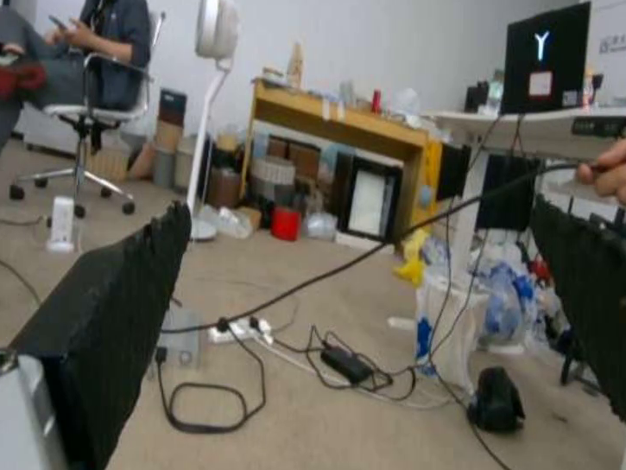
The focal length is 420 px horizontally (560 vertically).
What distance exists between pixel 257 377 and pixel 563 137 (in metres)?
1.029

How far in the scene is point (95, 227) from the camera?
210.0 cm

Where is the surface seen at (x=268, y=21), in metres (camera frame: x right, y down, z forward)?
(-0.404, -1.511, 3.913)

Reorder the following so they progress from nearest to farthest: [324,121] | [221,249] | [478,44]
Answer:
[221,249]
[324,121]
[478,44]

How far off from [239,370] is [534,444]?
910 millimetres

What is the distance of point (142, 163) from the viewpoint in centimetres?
340.3

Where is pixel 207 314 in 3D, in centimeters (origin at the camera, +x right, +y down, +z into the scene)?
(-37.3, 21.0, 152.7)

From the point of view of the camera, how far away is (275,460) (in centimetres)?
94.8

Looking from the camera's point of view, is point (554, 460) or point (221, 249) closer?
point (554, 460)

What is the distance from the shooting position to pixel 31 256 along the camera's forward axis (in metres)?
1.635

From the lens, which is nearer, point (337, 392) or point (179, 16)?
point (337, 392)

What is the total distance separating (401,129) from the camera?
3.197 metres

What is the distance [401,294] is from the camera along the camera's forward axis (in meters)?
2.340

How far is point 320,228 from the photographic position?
9.948ft

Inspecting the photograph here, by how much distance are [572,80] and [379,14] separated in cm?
320.8

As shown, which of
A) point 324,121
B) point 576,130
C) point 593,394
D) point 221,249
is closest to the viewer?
point 576,130

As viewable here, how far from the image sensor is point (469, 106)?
4.303 m

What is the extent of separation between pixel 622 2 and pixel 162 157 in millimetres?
3599

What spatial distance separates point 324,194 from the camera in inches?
151.30

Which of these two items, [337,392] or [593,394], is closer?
[337,392]

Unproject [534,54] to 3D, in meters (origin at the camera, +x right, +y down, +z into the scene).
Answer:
(0.726, -0.444, 1.326)

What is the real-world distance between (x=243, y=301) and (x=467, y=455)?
94.5 cm

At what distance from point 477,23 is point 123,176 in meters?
3.666
